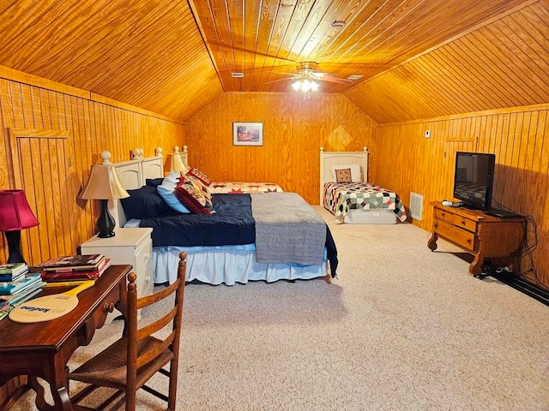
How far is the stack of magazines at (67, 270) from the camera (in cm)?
186.3
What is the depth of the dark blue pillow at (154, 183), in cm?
427.1
